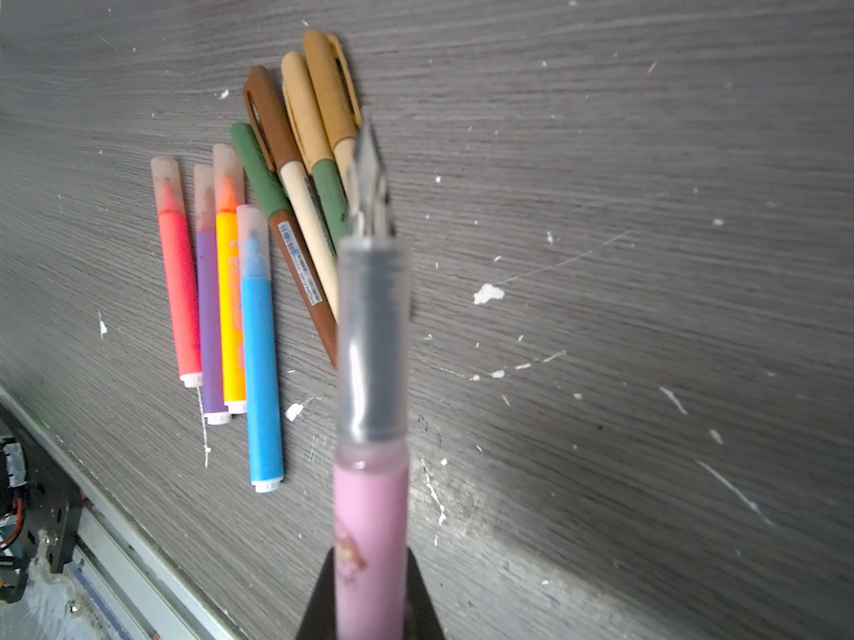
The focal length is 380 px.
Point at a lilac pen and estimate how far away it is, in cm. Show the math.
Position in the image: (215, 412)
Endpoints: (199, 165), (217, 424)
Size in pixels = sqrt((217 - 199)**2 + (424 - 165)**2) = 260 px
True size ~ 13.2 cm
Depth = focal length * true size / size in pixels = 380 * 13.2 / 260 = 19.3 cm
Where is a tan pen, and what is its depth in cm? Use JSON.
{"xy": [341, 112], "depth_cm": 16.9}
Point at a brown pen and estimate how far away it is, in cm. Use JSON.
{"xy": [264, 184], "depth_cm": 18.9}
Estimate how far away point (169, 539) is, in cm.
23.5
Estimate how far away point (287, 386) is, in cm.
19.2
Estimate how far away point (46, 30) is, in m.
0.35
